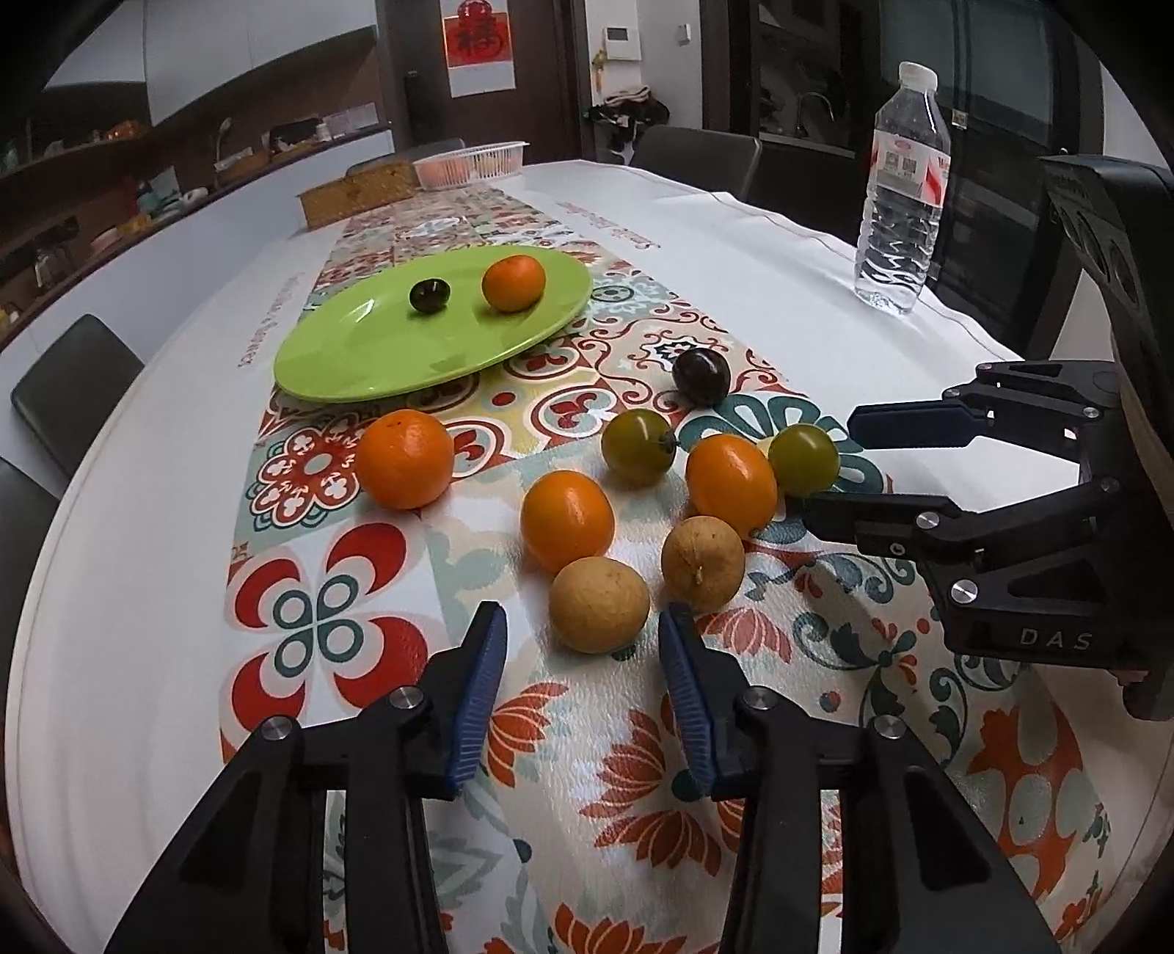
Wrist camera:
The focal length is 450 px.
- Suppose a fan blew on the green tomato near x=804, y=461 from the side that faces away from the centre of the picture. Which way would it get pushed, left or right?
= left
- If y increases upward from the bottom of the image, is the y of the green tomato near x=804, y=461 minus the y of the small dark fruit near x=428, y=296 positive or negative?
= negative
- Towing the dark plum and the tan round fruit near x=600, y=604 away from the lens together, is the tan round fruit near x=600, y=604 the trailing one?
= yes
- If this photo is mirrored horizontally, which side of the small dark fruit near x=428, y=296 will the dark plum be on, left or right?
= left
- If I push the green tomato near x=804, y=461 from its right side, will it move toward the centre or away from the centre of the photo?
= toward the centre
- Which side of the small dark fruit near x=428, y=296 is the dark plum on, right or left?
= right
